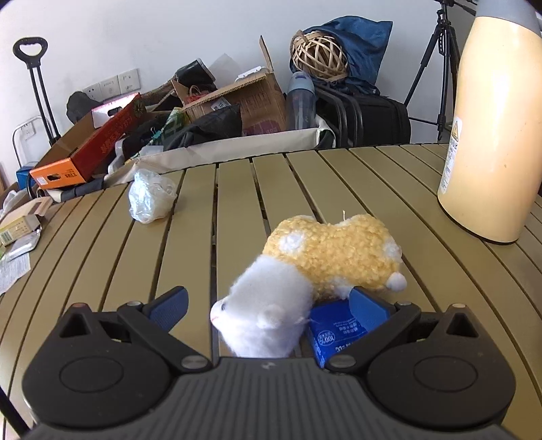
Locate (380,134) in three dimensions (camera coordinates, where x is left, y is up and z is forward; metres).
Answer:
(-0.307, 0.252, 0.620)

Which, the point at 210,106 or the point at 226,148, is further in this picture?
the point at 210,106

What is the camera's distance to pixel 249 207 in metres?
0.32

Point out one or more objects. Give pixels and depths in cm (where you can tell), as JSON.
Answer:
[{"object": "slatted table", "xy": [356, 190], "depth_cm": 32.6}, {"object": "crumpled clear plastic bag", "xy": [151, 196]}, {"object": "blue printed packet", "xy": [334, 333], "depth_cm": 14.9}]

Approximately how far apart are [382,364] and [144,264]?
25.5cm

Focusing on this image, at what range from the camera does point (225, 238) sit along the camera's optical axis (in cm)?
27.2

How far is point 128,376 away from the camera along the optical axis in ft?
0.15

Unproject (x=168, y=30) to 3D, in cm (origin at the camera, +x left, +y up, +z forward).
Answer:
(37.6, 72.7, 67.2)

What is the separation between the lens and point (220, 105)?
55.5 cm

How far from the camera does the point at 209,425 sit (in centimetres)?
3.7

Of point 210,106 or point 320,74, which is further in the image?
point 320,74

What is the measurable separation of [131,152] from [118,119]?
0.12 meters

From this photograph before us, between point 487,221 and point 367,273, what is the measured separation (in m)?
0.20

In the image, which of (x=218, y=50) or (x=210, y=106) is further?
(x=218, y=50)

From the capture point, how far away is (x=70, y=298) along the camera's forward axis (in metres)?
0.21

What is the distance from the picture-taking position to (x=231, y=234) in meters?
0.28

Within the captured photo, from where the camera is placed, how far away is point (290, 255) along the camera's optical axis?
0.554ft

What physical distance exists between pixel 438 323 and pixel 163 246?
277 millimetres
